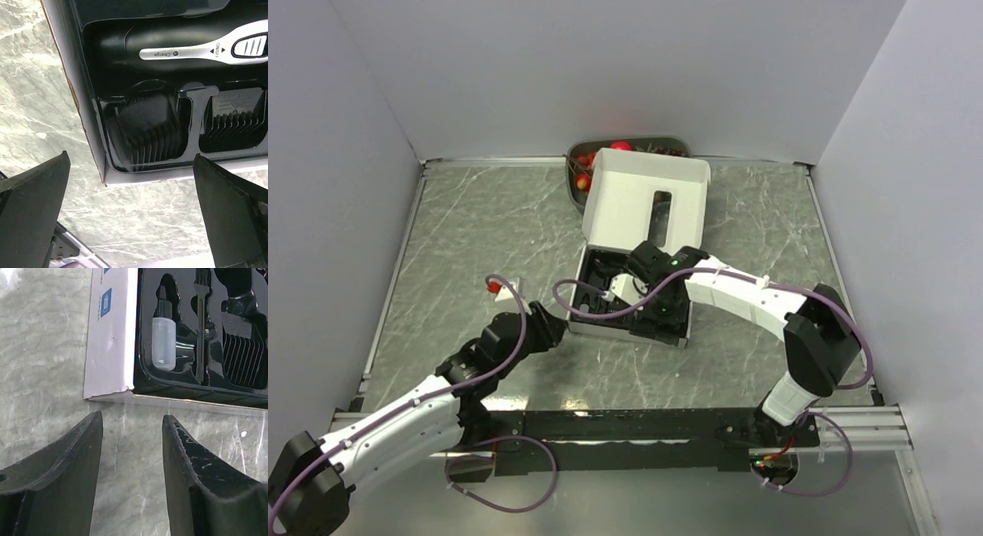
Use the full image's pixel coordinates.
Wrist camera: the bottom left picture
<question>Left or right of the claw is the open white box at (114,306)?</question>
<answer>To reach the open white box at (114,306), the hand has to go left.</answer>
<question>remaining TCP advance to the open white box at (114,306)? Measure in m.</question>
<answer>The along-axis distance from the fingertips to the open white box at (114,306) works out to 0.075 m.</answer>
